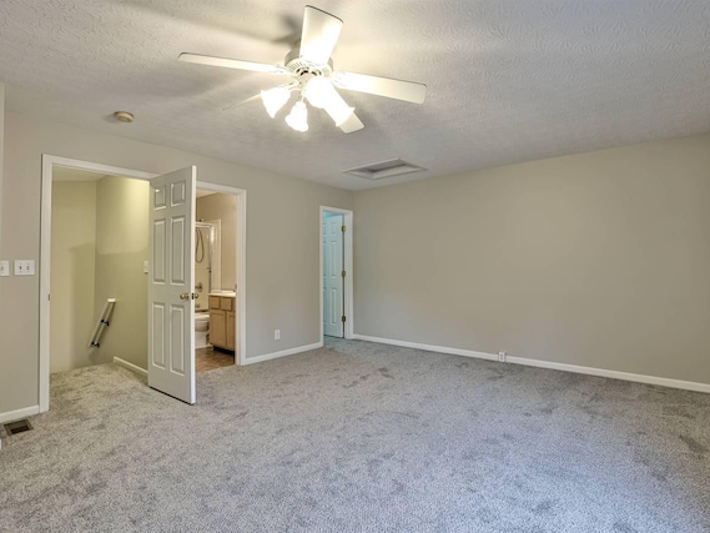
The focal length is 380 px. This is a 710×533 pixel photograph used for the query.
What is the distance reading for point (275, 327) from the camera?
465 cm

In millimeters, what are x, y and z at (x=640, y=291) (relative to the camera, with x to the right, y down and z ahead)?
(2686, 234, 3498)

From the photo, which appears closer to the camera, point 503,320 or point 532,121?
point 532,121

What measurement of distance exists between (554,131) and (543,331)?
207 centimetres

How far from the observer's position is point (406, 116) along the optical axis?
2.90m

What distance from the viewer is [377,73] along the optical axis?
7.41ft

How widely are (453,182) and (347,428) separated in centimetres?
329

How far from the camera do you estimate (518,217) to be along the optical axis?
4.23 m

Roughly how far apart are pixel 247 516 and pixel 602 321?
359 centimetres

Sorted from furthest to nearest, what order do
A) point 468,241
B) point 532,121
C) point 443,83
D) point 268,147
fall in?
point 468,241, point 268,147, point 532,121, point 443,83

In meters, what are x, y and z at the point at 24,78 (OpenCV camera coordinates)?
(-2.01, -1.15, 2.35)

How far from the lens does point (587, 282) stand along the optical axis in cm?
378

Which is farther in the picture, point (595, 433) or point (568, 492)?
point (595, 433)

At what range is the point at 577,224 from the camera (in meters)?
3.84

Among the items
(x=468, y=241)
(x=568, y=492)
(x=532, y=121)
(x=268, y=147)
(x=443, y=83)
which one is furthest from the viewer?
(x=468, y=241)

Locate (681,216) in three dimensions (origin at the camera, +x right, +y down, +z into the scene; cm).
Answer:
(289, -44, 329)

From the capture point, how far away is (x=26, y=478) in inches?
80.1

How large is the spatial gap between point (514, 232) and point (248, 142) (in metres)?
2.99

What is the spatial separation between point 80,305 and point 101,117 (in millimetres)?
3120

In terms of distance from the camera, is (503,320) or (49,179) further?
(503,320)

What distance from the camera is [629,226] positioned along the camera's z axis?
354cm

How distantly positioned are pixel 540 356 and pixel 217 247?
4.67 metres

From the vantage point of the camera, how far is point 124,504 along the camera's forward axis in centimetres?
179
